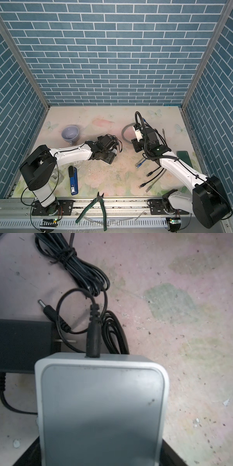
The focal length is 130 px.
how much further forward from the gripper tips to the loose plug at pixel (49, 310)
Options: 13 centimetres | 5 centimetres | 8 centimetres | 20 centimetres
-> 5 centimetres
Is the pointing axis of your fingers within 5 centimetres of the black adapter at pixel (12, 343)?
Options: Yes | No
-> No
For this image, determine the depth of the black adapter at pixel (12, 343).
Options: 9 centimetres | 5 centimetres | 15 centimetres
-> 9 centimetres
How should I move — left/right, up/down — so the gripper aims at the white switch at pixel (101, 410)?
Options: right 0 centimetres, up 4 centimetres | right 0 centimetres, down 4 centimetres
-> right 0 centimetres, up 4 centimetres
